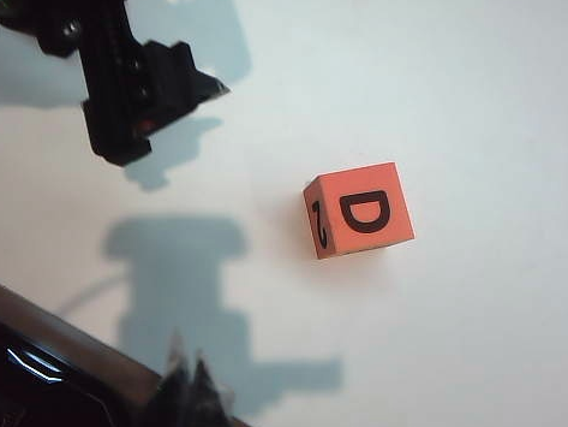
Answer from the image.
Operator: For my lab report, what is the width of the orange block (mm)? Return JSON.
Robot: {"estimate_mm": 67}
